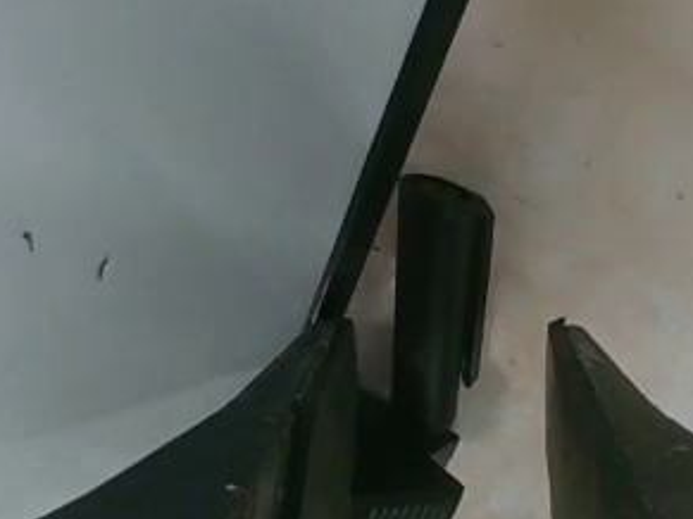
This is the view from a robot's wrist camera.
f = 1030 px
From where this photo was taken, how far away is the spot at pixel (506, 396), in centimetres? 17.4cm
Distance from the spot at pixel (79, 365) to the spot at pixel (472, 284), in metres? 0.062m
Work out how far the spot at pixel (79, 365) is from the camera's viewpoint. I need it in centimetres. 13.5cm
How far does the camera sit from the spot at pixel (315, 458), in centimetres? 10.9cm
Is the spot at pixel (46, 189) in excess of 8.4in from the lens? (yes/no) no
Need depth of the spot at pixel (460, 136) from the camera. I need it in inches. 6.3in
